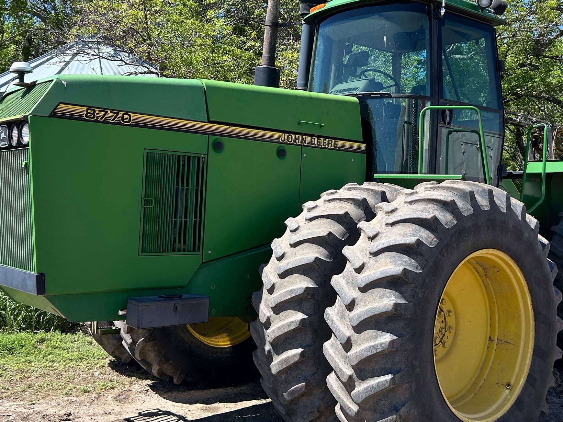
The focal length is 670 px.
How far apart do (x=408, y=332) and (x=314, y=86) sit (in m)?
2.62

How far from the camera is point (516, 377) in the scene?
4.07 metres

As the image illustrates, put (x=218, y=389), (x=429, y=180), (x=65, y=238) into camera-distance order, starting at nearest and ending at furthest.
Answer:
(x=65, y=238), (x=429, y=180), (x=218, y=389)

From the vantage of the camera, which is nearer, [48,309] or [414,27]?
[48,309]

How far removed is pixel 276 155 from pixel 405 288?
1480mm

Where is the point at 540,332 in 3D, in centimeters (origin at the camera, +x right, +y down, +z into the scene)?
(158, 74, 411)

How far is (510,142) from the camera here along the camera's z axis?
46.5ft

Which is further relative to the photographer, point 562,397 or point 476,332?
point 562,397

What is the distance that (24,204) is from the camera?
3.75 m

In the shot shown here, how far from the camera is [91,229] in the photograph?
3.73m

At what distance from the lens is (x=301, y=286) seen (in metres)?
3.57

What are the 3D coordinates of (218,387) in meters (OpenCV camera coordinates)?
(-0.50, 1.42, 5.54)

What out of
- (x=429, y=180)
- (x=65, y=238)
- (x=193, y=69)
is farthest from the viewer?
(x=193, y=69)

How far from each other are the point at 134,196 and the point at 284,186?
1.08 metres

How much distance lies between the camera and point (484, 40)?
5.50 m

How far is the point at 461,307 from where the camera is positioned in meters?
4.16

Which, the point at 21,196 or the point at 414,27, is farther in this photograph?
the point at 414,27

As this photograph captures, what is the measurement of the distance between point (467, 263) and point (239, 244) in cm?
143

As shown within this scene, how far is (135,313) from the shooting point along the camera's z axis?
3.71 metres

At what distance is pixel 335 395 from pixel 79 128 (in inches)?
76.7

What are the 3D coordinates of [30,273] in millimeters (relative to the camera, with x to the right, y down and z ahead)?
(-1336, 327, 3643)

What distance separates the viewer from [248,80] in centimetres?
1463

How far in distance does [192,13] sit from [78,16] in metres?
5.08
